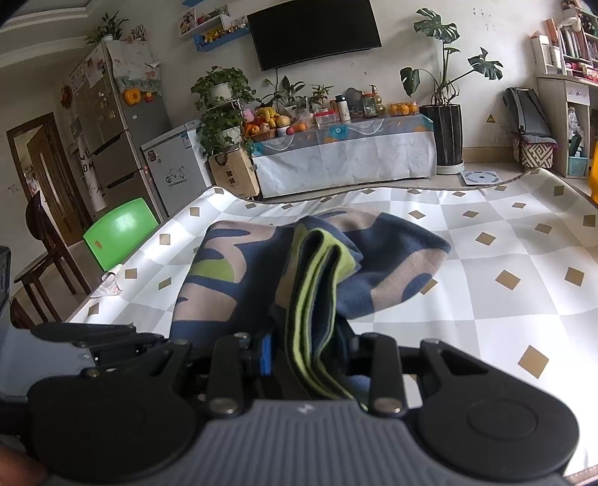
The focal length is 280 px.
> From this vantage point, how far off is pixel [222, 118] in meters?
1.75
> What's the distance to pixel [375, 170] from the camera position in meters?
1.73
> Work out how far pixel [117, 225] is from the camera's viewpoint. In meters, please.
0.81
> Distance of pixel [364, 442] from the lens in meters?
0.04
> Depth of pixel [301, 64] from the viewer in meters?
1.72
